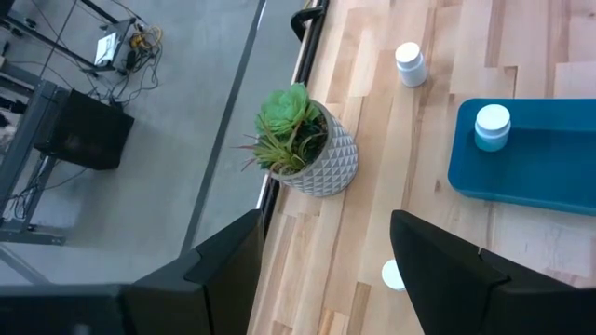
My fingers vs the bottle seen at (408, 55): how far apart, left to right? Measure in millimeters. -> Looks like 154 mm to the right.
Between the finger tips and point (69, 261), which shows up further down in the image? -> In the image, point (69, 261) appears further down.
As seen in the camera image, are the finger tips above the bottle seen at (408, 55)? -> No.
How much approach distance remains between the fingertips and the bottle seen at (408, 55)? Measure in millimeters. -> Approximately 398 mm.
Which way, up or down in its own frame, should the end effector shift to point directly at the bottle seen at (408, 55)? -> Shift up.
